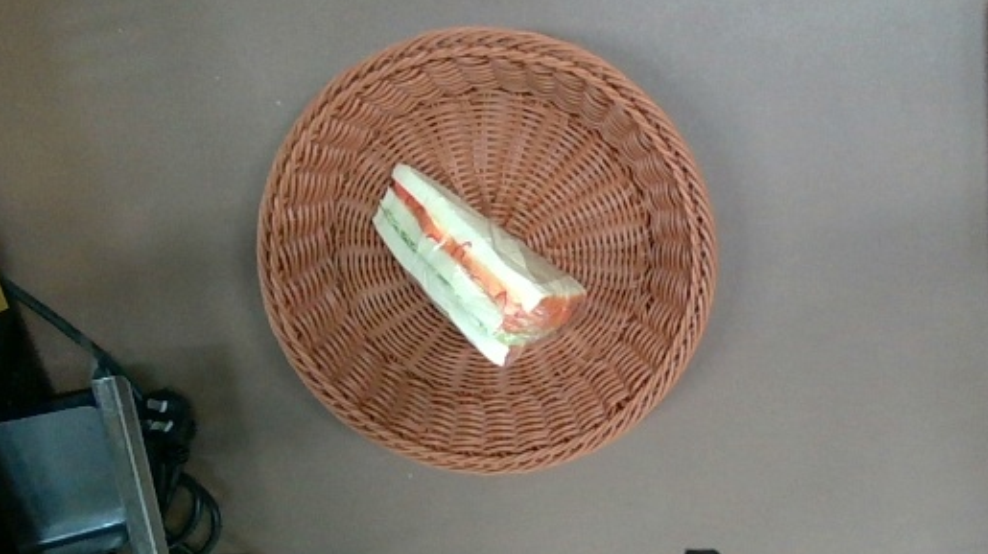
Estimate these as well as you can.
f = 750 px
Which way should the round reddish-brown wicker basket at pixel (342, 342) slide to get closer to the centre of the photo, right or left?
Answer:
right
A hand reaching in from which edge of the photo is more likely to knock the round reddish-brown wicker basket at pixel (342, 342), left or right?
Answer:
left
